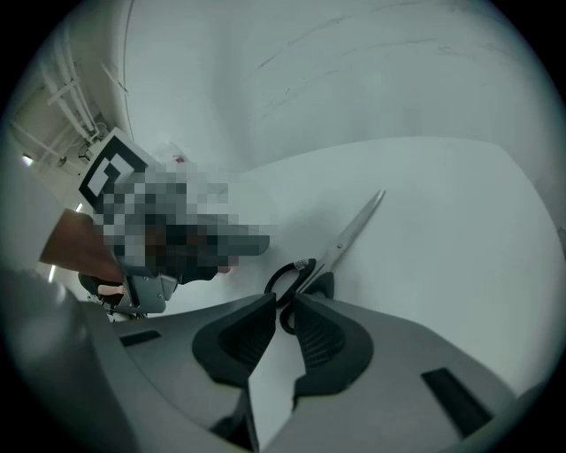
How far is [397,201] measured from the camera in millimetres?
114

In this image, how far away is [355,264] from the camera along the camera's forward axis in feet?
0.344

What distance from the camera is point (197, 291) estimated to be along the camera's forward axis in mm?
191

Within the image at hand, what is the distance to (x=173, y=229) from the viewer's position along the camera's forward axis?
83 mm

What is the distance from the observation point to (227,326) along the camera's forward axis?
5.4 centimetres

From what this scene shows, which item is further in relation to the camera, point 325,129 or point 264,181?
point 325,129

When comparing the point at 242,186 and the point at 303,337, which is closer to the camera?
the point at 303,337

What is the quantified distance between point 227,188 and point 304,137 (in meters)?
0.361

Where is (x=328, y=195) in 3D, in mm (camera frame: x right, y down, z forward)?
(59, -42, 172)

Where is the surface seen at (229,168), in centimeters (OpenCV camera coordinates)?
(-39.8, -42.7, 88.1)

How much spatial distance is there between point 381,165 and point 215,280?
0.296 m

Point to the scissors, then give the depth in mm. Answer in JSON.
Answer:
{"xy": [346, 231], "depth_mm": 126}

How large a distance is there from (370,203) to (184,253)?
0.606 ft

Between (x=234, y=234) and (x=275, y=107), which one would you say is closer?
(x=234, y=234)

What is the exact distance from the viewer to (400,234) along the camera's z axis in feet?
0.315

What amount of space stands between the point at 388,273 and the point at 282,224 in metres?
0.135

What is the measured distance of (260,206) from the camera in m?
0.249

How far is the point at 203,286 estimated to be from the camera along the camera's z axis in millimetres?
191
